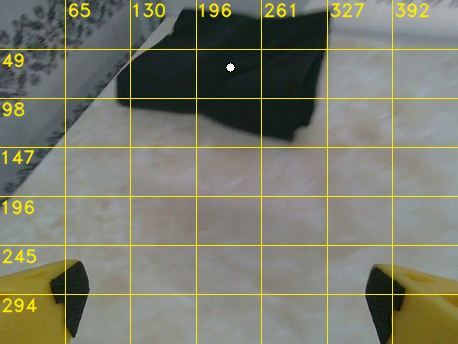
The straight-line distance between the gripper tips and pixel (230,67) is 0.285 metres.
